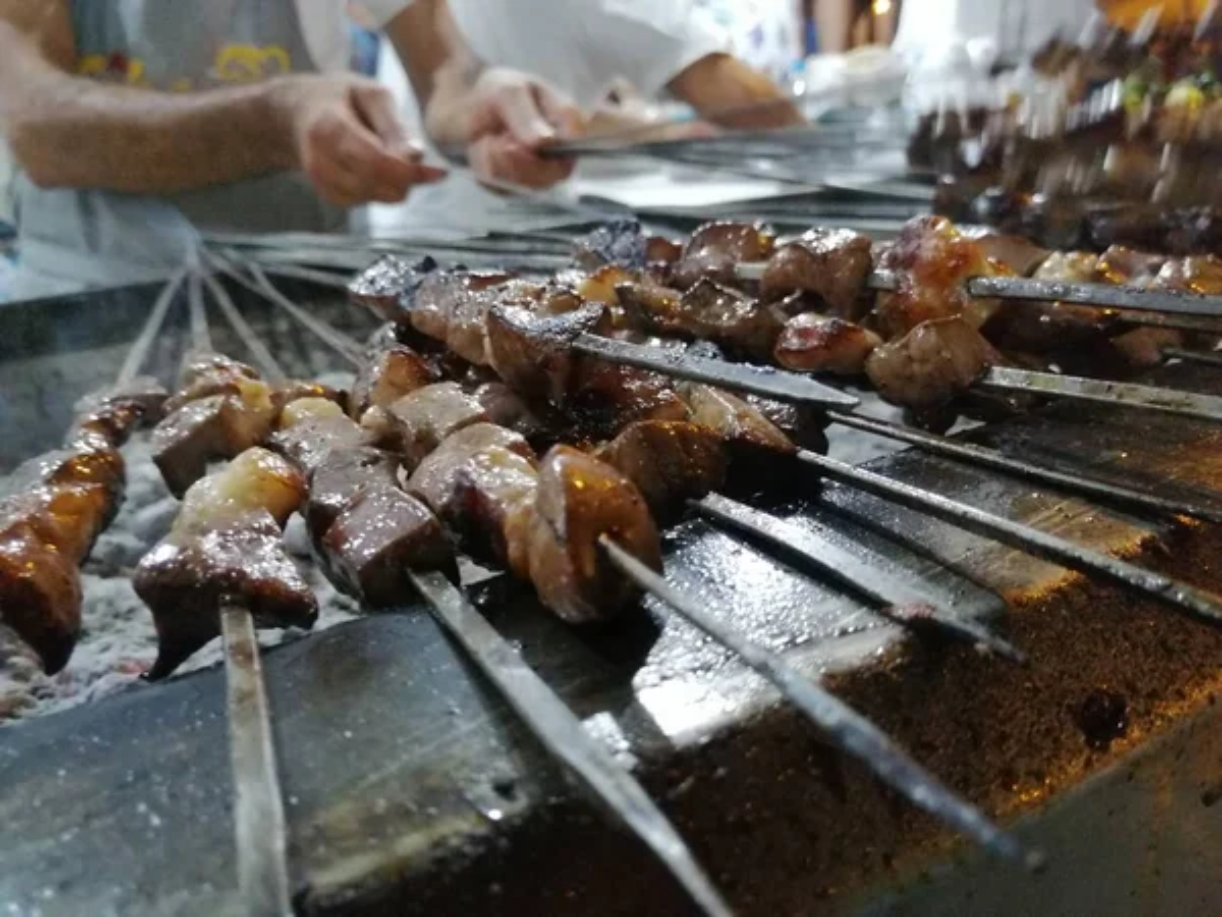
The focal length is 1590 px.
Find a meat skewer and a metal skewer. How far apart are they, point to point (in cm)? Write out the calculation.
Meat skewer: pixel (834, 722), depth ≈ 45.5 cm
Metal skewer: pixel (825, 714), depth ≈ 45.9 cm
Difference across the image ≈ 0.3 cm
Depth difference = 45.9 - 45.5 = 0.4 cm
Total distance = sqrt(difference across the image^2 + depth difference^2) = sqrt(0.3^2 + 0.4^2) = 0.5 cm
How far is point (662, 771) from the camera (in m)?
0.504
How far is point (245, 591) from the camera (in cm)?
60.0
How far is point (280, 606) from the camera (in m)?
0.602
